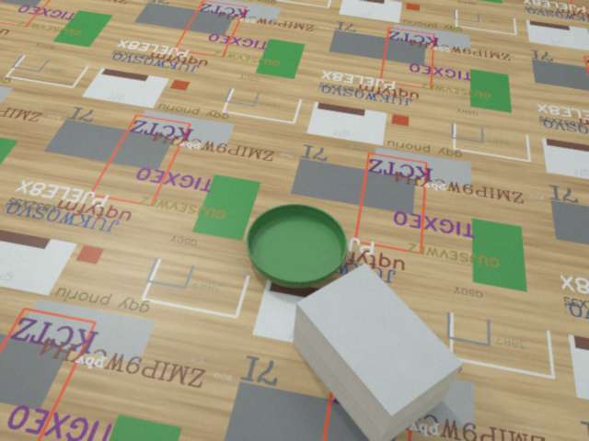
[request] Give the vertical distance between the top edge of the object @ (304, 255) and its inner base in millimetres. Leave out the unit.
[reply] 9
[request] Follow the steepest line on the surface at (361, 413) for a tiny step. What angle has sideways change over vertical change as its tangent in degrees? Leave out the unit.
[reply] 0
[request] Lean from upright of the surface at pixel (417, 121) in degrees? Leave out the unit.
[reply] 90
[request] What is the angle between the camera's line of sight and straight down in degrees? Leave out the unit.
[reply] 42
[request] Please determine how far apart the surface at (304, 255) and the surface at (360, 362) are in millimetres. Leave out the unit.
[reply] 109
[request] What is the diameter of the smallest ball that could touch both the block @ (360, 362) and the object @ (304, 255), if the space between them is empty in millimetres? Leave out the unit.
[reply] 22
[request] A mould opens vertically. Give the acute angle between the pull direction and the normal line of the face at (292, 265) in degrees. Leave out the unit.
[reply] 0
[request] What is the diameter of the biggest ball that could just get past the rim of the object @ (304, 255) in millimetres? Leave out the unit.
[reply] 64
